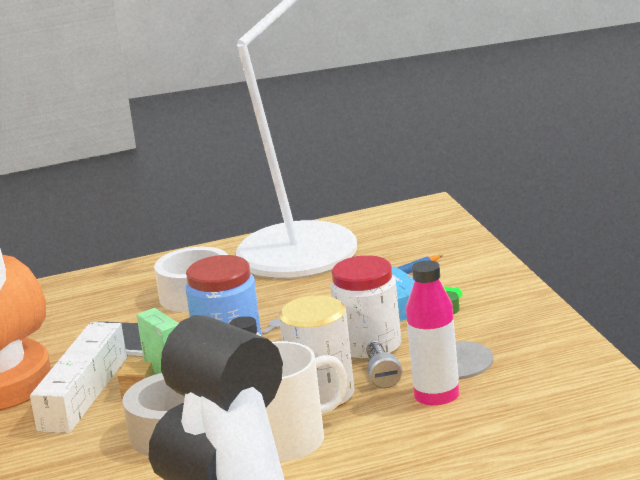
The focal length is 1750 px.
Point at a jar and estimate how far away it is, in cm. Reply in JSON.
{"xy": [368, 302], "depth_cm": 199.8}
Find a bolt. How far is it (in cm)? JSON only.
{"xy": [382, 366], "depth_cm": 195.3}
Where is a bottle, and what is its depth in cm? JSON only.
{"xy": [431, 337], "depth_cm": 188.5}
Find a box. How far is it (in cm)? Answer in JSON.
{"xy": [78, 378], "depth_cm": 196.6}
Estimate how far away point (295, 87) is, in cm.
530.0
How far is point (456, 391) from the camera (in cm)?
192.5
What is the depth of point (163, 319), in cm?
200.2
